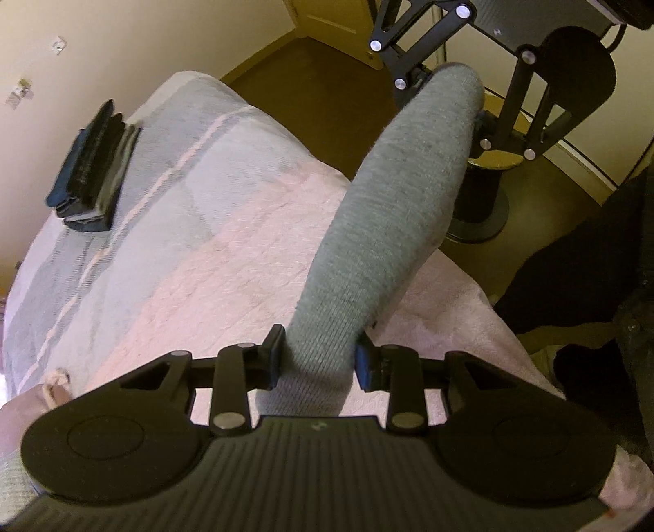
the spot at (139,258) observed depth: 22.7 inches.
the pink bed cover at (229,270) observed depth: 19.1 inches.
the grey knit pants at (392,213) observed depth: 5.1 inches.
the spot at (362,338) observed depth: 4.8 inches.
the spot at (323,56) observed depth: 63.5 inches.
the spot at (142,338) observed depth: 19.8 inches.
